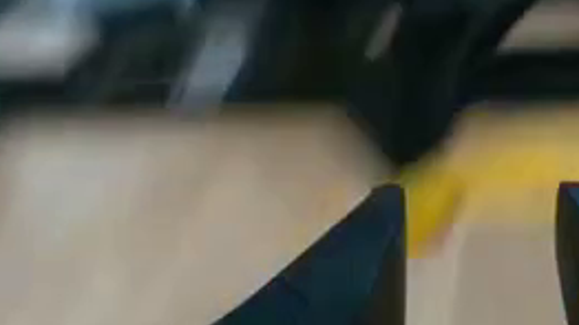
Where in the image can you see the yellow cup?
(518, 171)

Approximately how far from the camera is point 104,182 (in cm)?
57.7

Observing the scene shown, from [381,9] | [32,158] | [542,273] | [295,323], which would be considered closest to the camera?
[295,323]

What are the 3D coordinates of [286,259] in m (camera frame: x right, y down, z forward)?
(0.000, 0.059, 0.457)

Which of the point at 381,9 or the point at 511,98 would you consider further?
the point at 511,98

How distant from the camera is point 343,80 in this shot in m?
0.235

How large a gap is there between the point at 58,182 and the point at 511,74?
0.360 metres

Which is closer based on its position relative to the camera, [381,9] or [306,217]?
[381,9]

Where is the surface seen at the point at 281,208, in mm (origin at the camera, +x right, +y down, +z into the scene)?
(-3, 31, 499)

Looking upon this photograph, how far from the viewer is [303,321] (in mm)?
67

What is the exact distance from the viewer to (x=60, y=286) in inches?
19.37

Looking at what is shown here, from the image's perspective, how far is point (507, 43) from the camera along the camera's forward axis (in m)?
0.580

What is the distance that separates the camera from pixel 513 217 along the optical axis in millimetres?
435

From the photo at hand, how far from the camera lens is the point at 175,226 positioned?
511 millimetres

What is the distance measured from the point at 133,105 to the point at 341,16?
0.459 metres

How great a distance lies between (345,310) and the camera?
0.069 meters

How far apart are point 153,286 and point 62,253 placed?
0.085m

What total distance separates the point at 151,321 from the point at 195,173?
0.142 metres
